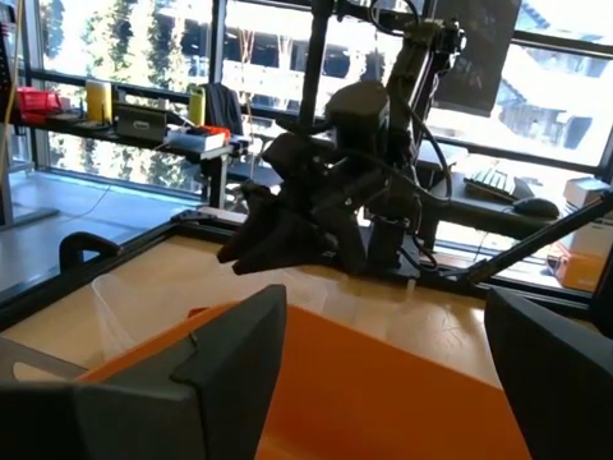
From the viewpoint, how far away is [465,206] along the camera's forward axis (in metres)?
1.04

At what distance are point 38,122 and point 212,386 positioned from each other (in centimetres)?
250.9

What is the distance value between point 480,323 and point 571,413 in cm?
58.2

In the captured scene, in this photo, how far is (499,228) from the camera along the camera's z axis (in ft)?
3.29

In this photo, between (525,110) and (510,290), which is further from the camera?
(525,110)

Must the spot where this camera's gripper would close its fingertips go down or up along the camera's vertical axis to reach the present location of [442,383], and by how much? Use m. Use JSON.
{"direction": "down", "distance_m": 0.085}

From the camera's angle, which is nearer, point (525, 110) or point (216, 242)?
point (216, 242)

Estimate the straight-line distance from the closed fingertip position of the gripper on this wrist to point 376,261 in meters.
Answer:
0.58

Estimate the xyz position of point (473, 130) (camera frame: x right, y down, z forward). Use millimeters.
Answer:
(1344, -800, 3223)

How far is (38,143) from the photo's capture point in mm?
3789

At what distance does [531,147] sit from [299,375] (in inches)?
136.75

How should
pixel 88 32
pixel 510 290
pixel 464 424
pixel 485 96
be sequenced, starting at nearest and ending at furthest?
pixel 464 424 < pixel 510 290 < pixel 485 96 < pixel 88 32

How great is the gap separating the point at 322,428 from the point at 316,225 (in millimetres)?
184

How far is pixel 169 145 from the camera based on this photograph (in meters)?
2.04

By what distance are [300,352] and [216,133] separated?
2.06 metres

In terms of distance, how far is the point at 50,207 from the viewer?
3.18 metres

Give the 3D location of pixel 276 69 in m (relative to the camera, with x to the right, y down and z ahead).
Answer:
(-0.233, -1.275, 3.325)

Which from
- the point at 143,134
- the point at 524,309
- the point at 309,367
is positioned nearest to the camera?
the point at 524,309

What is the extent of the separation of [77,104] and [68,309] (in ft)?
7.51

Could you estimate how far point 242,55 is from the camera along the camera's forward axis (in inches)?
131.85

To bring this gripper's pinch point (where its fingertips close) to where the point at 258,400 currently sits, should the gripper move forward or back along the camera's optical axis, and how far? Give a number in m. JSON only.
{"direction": "back", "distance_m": 0.023}

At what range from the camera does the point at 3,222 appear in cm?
284.3

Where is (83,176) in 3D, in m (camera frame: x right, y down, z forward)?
(-1.934, -0.462, 3.785)

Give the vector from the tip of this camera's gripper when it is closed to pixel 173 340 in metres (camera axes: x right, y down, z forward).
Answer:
(-0.107, 0.052, 0.169)

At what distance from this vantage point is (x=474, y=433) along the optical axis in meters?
0.27

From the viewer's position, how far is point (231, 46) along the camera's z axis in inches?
131.72

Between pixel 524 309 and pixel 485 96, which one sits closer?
pixel 524 309
